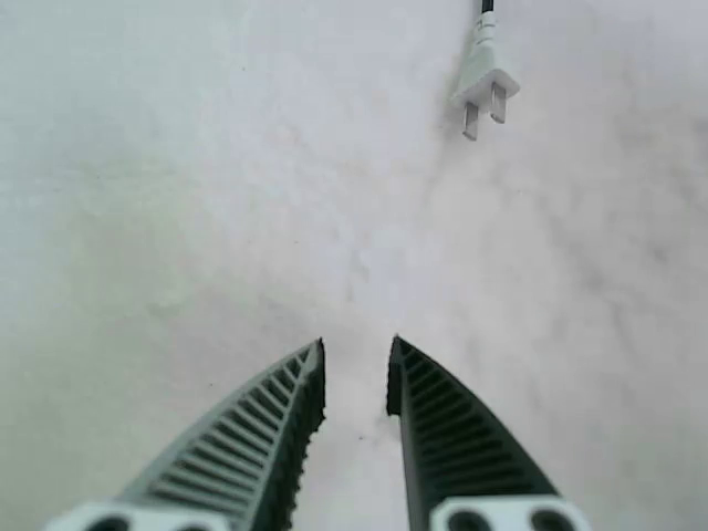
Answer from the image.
If I'm looking through this camera, how far away is the surface at column 653, row 173?
~17.6 cm
Tell me if the surface at column 456, row 224 is nearer to the camera than 40 cm. Yes or no?
Yes
which is deeper the surface at column 554, row 49 or the surface at column 458, row 430
The surface at column 554, row 49
Is the gap between the camera and the surface at column 95, row 433 smaller than 50 cm? Yes or no?
Yes
How far does the surface at column 631, row 448 lie from the point of view of this shot?
~16.3 cm
What is the distance between the camera and the surface at column 674, row 198?
~17.4 cm
Checking: how far is the surface at column 653, row 173 from the surface at column 456, row 224?
~7.0 cm
